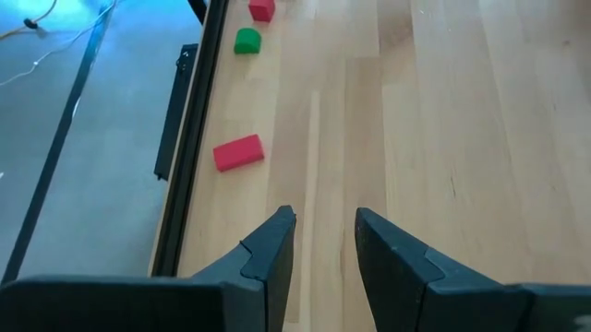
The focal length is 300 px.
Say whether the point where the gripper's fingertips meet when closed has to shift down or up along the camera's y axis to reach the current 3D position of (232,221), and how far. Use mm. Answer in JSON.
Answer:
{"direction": "down", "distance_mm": 44}

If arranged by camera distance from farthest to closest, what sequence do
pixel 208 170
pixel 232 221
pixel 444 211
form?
pixel 208 170
pixel 232 221
pixel 444 211

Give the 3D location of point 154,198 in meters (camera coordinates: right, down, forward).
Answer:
(-0.635, 0.128, 1.316)

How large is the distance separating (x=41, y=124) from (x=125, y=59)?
563 mm

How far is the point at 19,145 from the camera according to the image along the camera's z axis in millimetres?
1563

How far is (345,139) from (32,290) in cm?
35.9

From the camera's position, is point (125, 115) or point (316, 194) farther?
point (125, 115)

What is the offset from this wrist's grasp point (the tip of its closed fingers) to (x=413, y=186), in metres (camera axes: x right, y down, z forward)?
(0.122, 0.000, 0.234)

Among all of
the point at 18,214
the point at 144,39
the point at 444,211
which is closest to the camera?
the point at 444,211

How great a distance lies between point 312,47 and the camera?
440 millimetres

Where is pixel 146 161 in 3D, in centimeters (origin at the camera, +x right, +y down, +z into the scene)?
(-71.3, -3.7, 139.6)

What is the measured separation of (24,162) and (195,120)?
65.86 inches

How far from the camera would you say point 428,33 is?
41.8 cm

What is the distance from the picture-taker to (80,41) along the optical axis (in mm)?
1811

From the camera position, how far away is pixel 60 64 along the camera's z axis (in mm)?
1761

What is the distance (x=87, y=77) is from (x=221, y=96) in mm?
1710

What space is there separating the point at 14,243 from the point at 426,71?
5.909 ft

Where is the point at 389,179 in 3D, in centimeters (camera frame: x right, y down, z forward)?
(10.7, 1.1, 35.1)

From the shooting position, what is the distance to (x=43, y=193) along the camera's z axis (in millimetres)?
1420

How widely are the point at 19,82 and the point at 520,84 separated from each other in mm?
2408

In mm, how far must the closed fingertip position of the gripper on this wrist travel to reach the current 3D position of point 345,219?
239

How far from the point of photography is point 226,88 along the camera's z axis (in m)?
0.435

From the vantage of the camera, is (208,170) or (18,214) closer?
(208,170)

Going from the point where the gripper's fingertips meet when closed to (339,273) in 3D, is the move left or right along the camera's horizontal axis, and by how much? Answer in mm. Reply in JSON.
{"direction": "right", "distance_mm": 34}

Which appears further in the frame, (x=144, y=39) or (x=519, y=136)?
(x=144, y=39)

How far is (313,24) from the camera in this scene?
0.456 m

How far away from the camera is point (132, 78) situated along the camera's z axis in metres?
1.617
